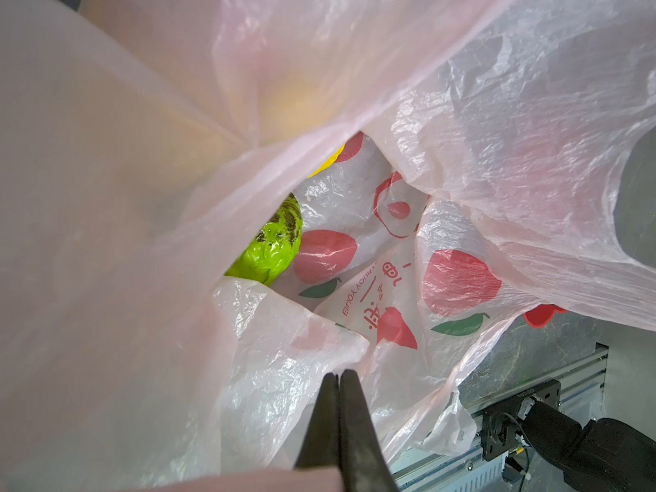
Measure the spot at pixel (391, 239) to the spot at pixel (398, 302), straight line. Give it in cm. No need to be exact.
Approx. 9 cm
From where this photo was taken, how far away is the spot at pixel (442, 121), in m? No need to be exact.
Approx. 0.12 m
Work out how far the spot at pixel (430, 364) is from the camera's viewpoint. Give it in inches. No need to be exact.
Approx. 7 in
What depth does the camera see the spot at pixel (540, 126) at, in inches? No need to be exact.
Approx. 4 in
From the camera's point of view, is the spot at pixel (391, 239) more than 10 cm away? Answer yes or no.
Yes
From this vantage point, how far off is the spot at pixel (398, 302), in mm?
Approx. 203 mm
